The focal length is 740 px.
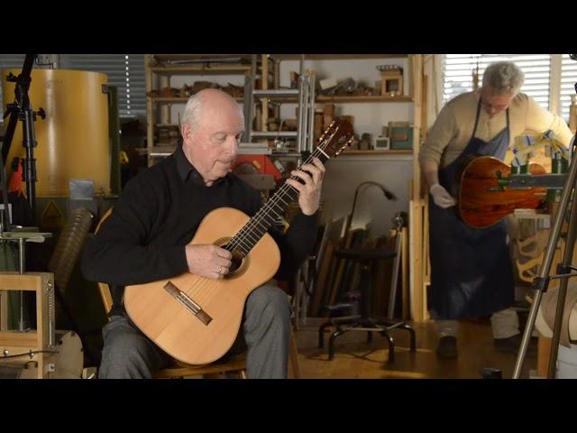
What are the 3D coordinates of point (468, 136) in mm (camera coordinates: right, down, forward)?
(966, -429, 3963)

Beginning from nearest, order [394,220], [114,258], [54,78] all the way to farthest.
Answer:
[114,258] < [54,78] < [394,220]

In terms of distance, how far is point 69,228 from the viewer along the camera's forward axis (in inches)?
131

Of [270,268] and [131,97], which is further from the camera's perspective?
[131,97]

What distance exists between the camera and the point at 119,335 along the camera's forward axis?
2.08 metres

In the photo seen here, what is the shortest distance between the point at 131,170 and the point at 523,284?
9.71 feet

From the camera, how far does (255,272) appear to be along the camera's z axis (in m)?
2.19

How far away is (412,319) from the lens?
5.00 m

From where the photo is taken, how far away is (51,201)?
3576 mm

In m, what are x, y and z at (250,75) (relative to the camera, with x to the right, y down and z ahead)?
(-0.28, -1.04, 5.43)

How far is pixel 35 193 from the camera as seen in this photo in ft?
11.3

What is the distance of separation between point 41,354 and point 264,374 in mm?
837

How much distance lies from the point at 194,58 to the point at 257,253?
3710mm

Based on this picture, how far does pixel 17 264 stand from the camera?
289 cm

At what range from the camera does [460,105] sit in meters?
3.92

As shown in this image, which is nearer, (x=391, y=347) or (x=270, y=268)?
(x=270, y=268)

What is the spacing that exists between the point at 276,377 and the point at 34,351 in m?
0.90

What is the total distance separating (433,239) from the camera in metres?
4.07

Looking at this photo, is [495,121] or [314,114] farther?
[314,114]

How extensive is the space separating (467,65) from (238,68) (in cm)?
170

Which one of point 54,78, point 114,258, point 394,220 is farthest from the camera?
point 394,220

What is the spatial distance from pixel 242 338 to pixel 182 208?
0.44 meters

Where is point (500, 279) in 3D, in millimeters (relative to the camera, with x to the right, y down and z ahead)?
(1173, 346, 4074)
